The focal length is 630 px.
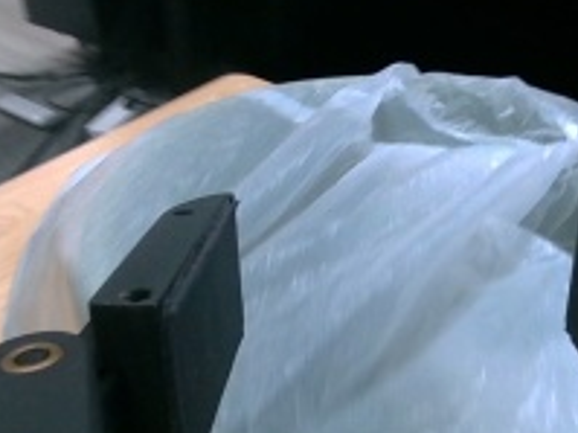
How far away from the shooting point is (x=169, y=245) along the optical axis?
0.095 m

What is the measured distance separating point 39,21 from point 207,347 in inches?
88.00

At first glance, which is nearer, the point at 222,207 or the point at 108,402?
the point at 108,402

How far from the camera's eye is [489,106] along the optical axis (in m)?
0.251

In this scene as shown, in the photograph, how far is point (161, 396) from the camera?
0.080 metres

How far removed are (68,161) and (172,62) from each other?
4.190 feet

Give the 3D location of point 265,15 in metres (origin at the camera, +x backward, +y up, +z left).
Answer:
(-1.698, 0.519, 0.054)

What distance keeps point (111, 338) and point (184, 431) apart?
0.016 metres

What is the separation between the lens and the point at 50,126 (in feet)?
6.179

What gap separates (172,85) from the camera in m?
1.897

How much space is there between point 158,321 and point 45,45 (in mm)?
2488

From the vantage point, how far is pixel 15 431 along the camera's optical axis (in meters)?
0.064

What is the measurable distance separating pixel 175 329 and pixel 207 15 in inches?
66.39

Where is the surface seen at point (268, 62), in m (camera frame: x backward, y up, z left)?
(-1.755, 0.413, 0.048)

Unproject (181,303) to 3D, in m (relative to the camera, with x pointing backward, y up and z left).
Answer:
(-0.082, -0.011, 0.013)

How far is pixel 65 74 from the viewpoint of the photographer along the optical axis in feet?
7.142

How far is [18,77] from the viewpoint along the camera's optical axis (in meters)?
2.123

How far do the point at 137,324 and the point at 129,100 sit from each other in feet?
6.504

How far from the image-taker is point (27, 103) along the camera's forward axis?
6.428 ft
